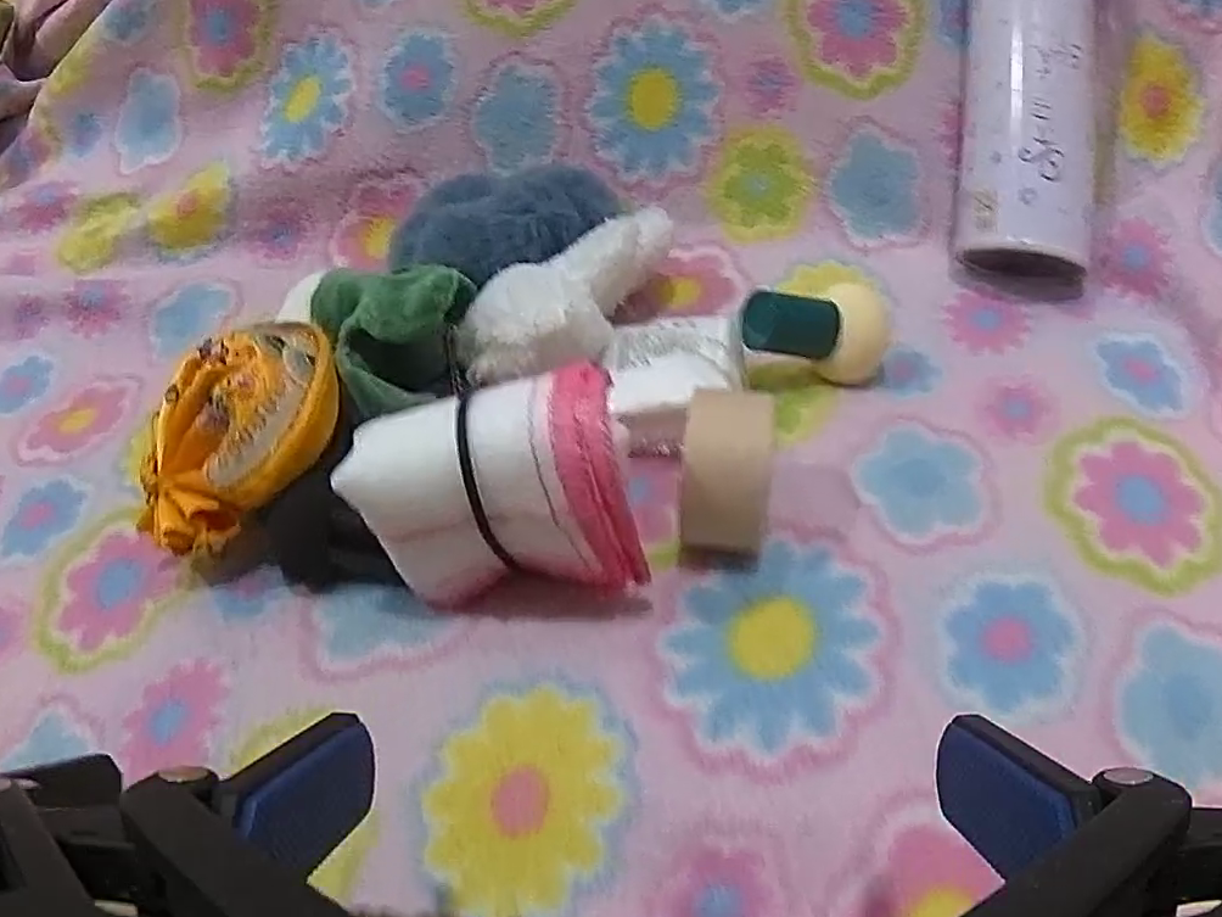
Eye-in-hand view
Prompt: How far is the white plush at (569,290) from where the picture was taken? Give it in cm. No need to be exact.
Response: 32

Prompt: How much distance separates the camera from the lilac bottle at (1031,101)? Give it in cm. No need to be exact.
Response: 35

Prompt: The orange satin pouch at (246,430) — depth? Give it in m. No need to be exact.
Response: 0.26

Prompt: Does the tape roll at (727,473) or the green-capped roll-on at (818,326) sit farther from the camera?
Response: green-capped roll-on

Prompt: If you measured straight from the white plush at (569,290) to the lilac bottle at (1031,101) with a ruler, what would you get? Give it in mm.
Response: 219

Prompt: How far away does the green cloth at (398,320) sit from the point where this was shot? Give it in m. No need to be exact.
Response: 0.31

